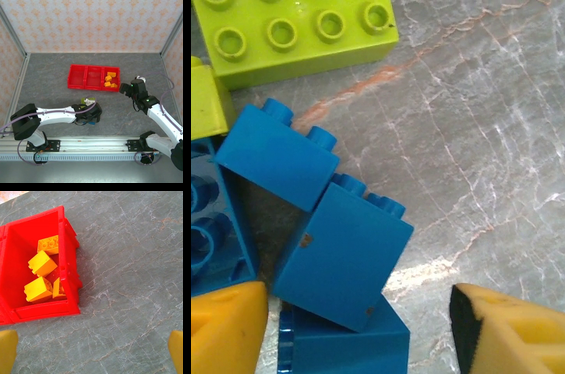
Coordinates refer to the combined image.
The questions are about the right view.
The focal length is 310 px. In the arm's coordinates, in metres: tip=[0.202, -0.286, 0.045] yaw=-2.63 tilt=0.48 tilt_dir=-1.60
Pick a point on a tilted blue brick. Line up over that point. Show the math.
Tilted blue brick: at (340, 261)
Spot straight below the gripper: (355, 301)
Gap right in the picture: about -0.004 m
Gap up in the picture: about 0.013 m
Picture right, in the arm's axes = (cos(yaw), sin(yaw)) = (cos(-2.63), sin(-2.63)) = (-0.872, -0.490)
Picture up, in the arm's axes = (-sin(yaw), cos(yaw)) = (0.490, -0.872)
Move = gap right * picture right + gap up * picture up = -0.004 * (-0.872, -0.490) + 0.013 * (0.490, -0.872) = (0.010, -0.009) m
Target = tip + move = (0.202, -0.286) + (0.010, -0.009) = (0.212, -0.295) m
Distance to move = sqrt(0.010^2 + (-0.009)^2) = 0.013 m
Lined up already (within 0.02 m)? 0.013 < 0.02, so yes
